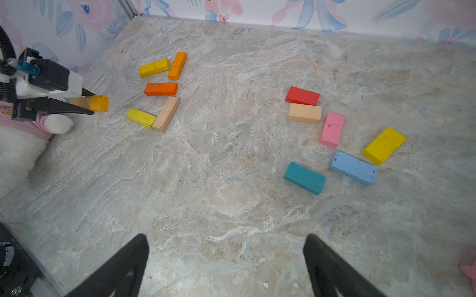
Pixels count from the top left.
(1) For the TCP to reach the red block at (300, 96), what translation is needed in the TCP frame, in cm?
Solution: In gripper coordinates, the offset from the fingertips to the red block at (300, 96) is 14.9 cm right, 2.3 cm up and 29.8 cm forward.
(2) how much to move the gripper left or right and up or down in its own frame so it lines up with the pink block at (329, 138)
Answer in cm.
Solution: The in-plane displacement from the gripper axis to the pink block at (329, 138) amounts to 18.4 cm right and 3.3 cm down.
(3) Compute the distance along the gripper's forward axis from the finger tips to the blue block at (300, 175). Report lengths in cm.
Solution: The approach depth from the fingertips to the blue block at (300, 175) is about 17.6 cm.
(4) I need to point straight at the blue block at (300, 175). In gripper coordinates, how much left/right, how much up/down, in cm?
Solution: Aligning the claw with the blue block at (300, 175) in the gripper's own frame takes 12.3 cm right and 8.0 cm down.
